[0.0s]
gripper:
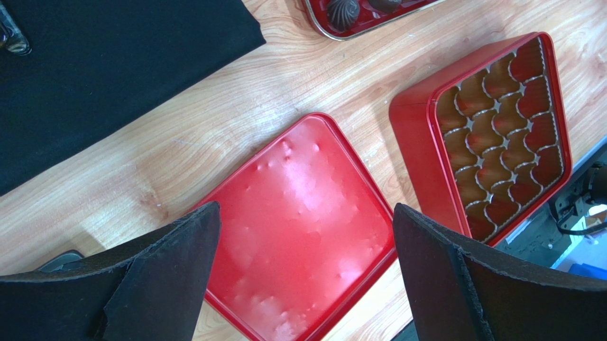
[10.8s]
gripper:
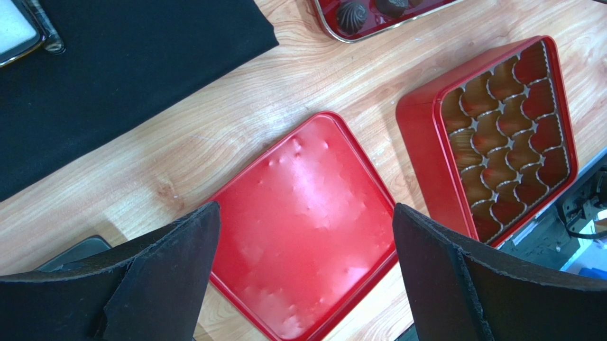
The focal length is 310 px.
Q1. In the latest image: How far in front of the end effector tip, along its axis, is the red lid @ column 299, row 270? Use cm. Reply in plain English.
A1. Close to 4.1 cm.

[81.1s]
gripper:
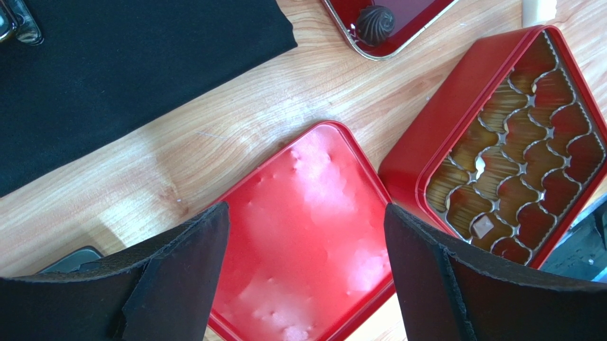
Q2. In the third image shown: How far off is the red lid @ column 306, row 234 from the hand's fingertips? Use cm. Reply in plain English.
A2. The gap is 12.6 cm.

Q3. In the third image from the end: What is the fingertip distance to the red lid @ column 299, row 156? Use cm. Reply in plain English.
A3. About 13.9 cm from the red lid @ column 299, row 156.

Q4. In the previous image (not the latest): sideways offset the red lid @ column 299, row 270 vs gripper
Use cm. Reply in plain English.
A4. About 0.8 cm left.

